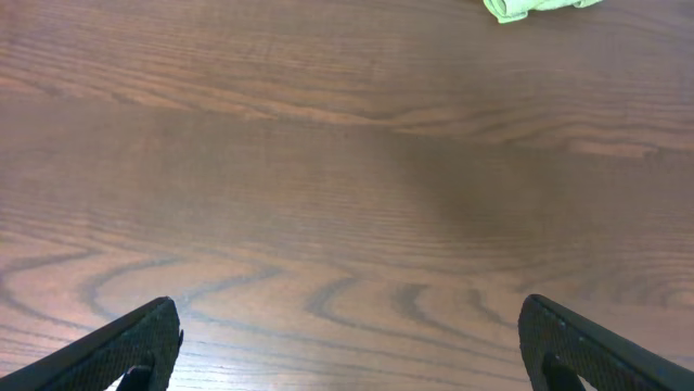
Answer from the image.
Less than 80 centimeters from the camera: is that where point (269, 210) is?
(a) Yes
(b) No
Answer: (a) Yes
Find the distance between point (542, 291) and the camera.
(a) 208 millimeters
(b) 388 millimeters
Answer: (b) 388 millimeters
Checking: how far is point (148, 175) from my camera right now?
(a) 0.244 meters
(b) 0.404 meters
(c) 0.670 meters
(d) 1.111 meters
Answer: (b) 0.404 meters
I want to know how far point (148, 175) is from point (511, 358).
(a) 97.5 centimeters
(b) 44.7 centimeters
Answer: (b) 44.7 centimeters
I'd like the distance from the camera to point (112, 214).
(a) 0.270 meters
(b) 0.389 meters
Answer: (b) 0.389 meters
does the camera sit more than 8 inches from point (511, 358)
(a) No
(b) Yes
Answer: (b) Yes
